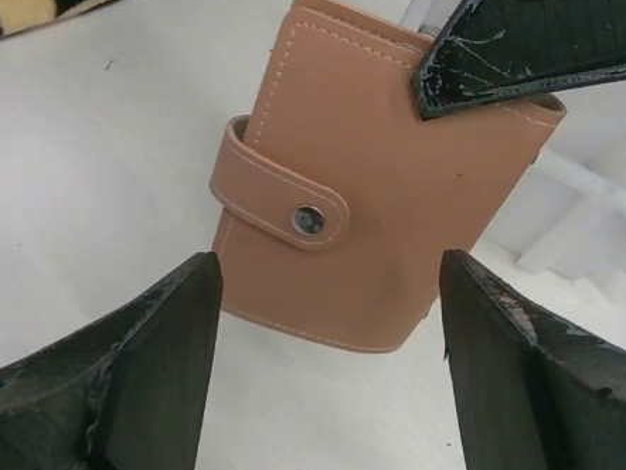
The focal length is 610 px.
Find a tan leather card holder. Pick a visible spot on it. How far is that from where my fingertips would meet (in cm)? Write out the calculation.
Where the fingertips would meet: at (329, 264), depth ≈ 14.9 cm
Tan leather card holder: at (360, 188), depth ≈ 17.3 cm
Forward = object depth - fingertip depth = 17.3 - 14.9 = 2.4 cm
Right of the fingertips ≈ 0.8 cm
Down from the fingertips ≈ -1.8 cm
Distance = √(forward² + right² + down²) = √(2.4² + 0.8² + (-1.8)²) = 3.1 cm
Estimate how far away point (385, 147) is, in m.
0.166
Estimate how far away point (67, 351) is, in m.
0.086
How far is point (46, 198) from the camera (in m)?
0.284
